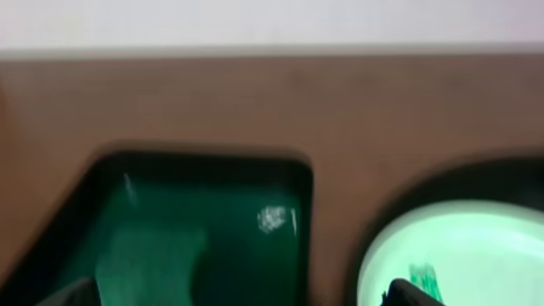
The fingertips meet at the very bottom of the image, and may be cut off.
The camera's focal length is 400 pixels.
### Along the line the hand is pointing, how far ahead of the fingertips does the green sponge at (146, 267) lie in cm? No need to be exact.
15 cm.

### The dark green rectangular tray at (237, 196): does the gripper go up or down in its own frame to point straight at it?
Down.

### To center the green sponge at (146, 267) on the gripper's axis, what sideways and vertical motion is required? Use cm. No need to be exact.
7 cm left; 12 cm down.

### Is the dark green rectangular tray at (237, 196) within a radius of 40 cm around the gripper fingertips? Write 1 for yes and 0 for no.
1

